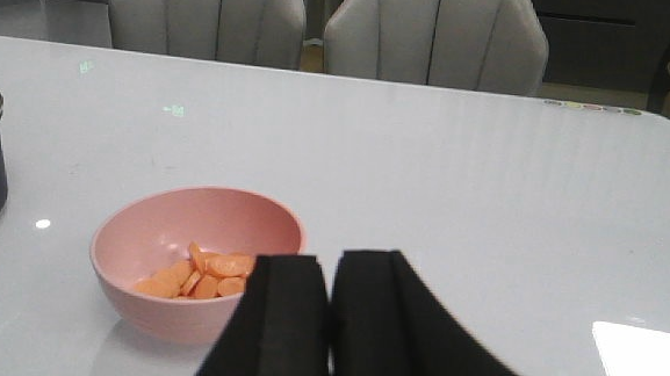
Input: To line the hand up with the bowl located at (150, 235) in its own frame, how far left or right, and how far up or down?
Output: In gripper coordinates, pointing the fingers straight at the bowl located at (150, 235) calls for a shift of 13 cm to the left and 14 cm down.
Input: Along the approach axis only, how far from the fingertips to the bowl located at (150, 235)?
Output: The bowl located at (150, 235): 27 cm.
